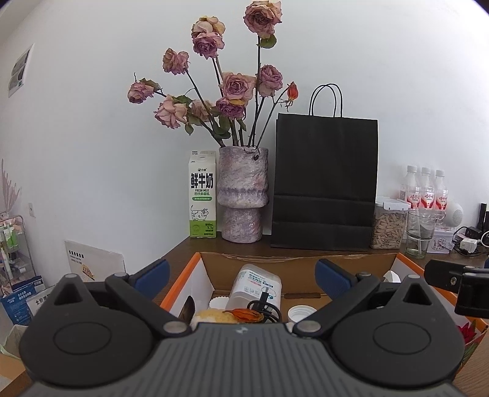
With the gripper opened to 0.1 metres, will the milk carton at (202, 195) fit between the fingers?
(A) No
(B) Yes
B
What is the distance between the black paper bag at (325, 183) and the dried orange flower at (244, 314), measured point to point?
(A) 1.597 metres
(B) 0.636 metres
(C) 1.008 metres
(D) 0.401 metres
D
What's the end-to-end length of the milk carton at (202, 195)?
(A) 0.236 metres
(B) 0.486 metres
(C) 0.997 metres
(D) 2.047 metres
A
